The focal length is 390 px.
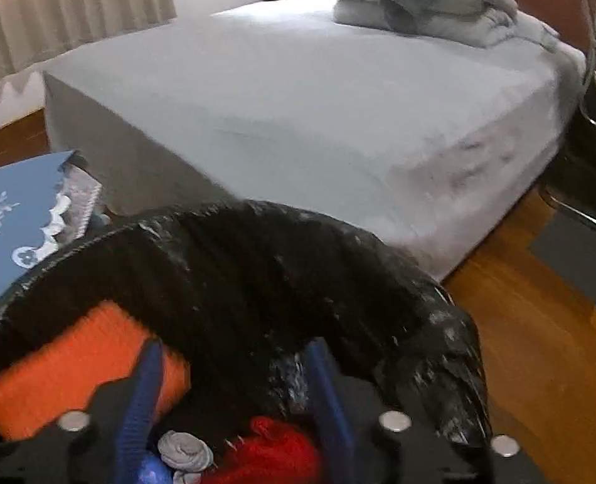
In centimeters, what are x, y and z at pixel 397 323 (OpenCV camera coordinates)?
(6.6, 5.2, 24.2)

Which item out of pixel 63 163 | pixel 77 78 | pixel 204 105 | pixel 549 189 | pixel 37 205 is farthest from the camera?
pixel 549 189

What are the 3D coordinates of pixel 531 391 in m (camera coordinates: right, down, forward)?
(0.528, 0.313, 0.685)

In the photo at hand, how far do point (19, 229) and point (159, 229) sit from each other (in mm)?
186

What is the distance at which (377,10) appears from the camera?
4.057 feet

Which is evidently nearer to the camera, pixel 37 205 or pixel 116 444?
pixel 116 444

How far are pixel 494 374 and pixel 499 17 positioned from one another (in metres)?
1.258

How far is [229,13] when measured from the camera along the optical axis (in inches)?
66.50

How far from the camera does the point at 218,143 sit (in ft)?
1.865

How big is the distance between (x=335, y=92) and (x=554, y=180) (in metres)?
1.143

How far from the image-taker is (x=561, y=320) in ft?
2.692

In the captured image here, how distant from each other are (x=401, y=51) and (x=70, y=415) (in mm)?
1118

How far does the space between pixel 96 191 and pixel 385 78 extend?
60.6 centimetres

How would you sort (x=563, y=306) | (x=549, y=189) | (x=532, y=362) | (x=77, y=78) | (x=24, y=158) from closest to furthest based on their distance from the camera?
(x=532, y=362)
(x=563, y=306)
(x=77, y=78)
(x=549, y=189)
(x=24, y=158)

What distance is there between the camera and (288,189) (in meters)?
0.471

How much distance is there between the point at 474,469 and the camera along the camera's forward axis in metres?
0.069

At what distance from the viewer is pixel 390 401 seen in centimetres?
19.6

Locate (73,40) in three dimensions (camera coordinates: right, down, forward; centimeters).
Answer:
(-121.7, -117.8, 169.1)

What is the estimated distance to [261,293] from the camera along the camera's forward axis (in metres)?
0.325

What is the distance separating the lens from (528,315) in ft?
2.755

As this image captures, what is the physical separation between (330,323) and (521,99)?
0.844 metres

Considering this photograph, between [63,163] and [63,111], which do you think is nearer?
[63,163]
